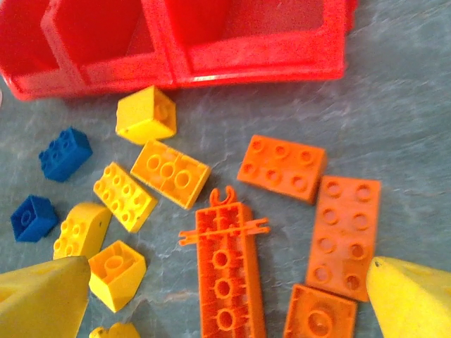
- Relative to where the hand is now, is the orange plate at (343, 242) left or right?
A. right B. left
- A
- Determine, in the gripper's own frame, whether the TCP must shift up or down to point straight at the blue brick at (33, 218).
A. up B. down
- B
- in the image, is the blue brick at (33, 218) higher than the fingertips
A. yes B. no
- A
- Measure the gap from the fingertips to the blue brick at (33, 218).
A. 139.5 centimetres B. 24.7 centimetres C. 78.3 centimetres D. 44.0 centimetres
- B
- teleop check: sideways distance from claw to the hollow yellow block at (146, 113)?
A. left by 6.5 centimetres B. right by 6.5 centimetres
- A
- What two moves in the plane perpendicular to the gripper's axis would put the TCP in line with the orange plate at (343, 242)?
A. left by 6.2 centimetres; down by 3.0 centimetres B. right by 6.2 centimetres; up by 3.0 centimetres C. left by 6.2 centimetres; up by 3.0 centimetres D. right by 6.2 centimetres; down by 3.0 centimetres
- D
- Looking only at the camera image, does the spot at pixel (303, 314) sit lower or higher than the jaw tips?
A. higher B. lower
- B
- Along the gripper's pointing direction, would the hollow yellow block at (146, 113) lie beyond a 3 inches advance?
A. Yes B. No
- A
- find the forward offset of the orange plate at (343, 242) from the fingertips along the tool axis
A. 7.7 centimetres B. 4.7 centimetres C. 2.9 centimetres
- B
